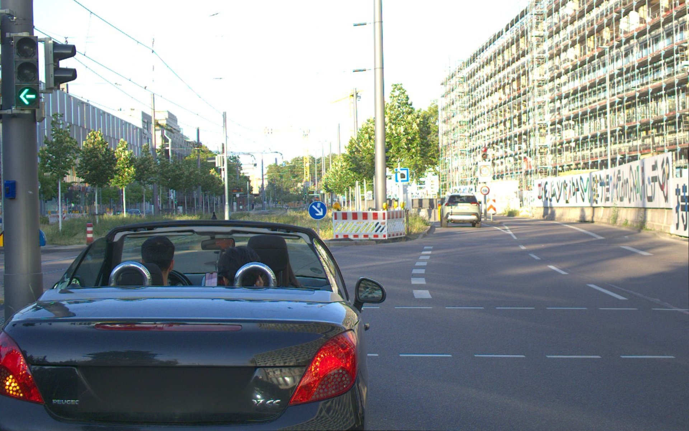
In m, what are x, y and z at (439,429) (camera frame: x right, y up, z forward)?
(0.65, -1.44, 8.16)

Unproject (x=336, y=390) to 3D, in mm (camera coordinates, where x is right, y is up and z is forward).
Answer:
(-24, -730, 5029)

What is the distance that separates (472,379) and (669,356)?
2526mm

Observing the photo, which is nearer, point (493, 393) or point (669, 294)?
point (493, 393)

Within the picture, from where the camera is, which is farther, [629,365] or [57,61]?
[57,61]

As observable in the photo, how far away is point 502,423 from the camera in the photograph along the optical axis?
833 centimetres

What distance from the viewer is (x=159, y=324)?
494 cm

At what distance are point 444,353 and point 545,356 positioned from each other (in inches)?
38.7

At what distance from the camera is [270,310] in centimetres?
540

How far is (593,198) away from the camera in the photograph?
248 ft

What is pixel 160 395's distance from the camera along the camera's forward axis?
4892 mm

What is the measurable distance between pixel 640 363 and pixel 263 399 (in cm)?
706

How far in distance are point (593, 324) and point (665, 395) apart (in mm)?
5378

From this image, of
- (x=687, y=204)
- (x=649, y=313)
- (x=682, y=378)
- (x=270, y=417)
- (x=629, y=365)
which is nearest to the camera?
(x=270, y=417)

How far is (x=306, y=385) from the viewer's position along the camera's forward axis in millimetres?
4993

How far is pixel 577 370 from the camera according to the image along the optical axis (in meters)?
10.8

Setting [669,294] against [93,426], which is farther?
[669,294]

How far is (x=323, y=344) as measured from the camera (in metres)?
5.18

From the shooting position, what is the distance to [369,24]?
42.3 m

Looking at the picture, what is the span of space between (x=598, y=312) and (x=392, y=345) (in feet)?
16.0

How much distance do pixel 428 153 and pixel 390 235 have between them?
5.96 metres

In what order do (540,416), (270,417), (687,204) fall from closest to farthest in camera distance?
(270,417)
(540,416)
(687,204)

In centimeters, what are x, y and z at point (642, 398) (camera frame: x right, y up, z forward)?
(229, -142, 937)
